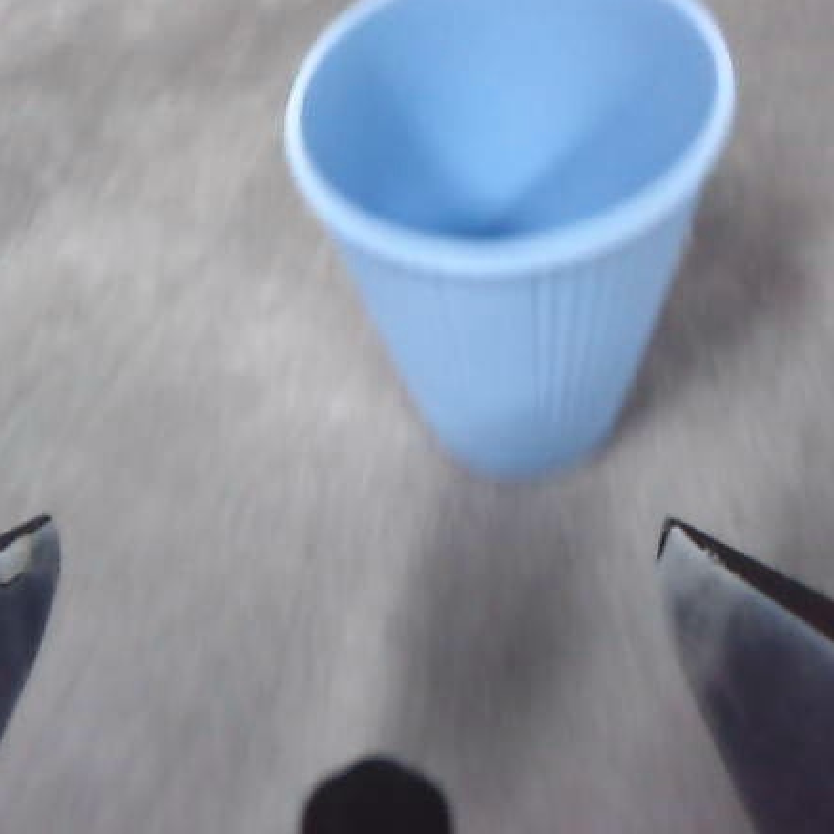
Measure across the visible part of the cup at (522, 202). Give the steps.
True size ≈ 8.0 cm
Edges: (287, 112), (679, 262)
Apparent size = √((679 - 287)² + (262 - 112)²) = 420 px
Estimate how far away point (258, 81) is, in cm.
34.3
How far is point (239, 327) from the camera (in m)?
0.28
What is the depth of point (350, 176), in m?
0.18
